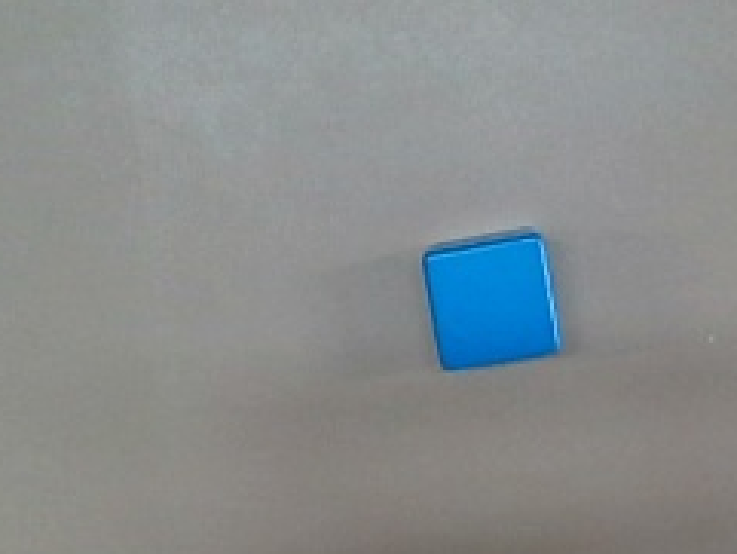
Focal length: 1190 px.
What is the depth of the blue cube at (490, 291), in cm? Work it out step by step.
Real size ≈ 5.3 cm
Endpoints: (482, 236), (501, 363)
Apparent size = √((501 − 482)² + (363 − 236)²) = 128 px
Distance from the camera = focal length × real size / apparent size = 1190 × 5.3 / 128 = 49.3 cm
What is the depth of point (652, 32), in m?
0.51
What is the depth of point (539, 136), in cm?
51.5
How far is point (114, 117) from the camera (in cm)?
51.2
